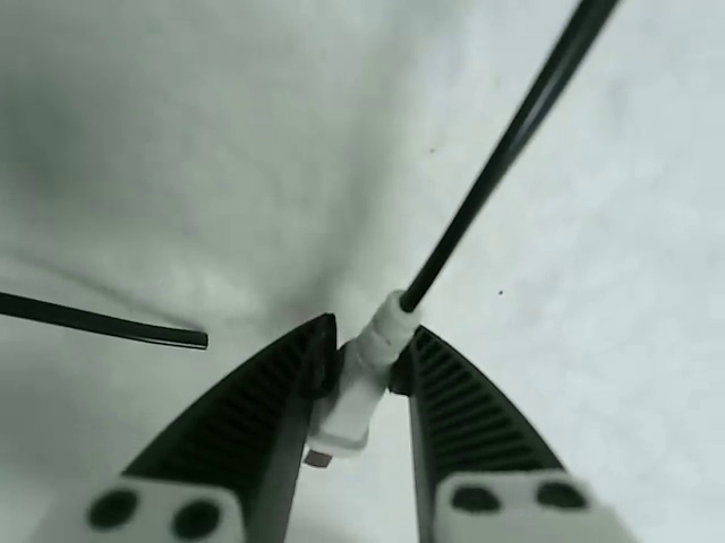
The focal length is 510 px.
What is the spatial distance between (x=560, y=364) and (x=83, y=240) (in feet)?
0.418

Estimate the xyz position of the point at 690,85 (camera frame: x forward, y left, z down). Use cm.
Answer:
(9.8, -6.4, -3.4)

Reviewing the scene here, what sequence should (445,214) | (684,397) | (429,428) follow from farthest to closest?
(684,397), (445,214), (429,428)

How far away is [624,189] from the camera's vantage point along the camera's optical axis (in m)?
0.111

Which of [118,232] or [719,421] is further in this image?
[719,421]

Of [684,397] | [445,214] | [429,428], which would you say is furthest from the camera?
[684,397]

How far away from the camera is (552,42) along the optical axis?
9.5 cm

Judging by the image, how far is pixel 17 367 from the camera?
150mm

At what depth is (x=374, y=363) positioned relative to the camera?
0.115 metres

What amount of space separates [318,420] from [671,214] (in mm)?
93

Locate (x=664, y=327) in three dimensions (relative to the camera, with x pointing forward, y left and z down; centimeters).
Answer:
(13.2, -7.9, 1.6)

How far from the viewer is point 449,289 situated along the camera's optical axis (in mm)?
128

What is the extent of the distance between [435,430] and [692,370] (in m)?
0.091

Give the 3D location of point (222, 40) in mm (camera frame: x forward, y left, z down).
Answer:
(97, 25, -42)

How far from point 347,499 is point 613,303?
0.113m

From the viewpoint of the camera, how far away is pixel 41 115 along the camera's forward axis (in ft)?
0.353

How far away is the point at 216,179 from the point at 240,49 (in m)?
0.028

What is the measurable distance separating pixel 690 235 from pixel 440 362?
0.211ft

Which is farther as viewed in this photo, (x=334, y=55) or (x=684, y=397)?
(x=684, y=397)

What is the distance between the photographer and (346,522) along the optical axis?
19.1 cm

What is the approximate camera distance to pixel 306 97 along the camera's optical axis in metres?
0.102

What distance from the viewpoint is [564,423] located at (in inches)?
6.12

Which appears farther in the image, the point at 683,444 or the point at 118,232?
the point at 683,444
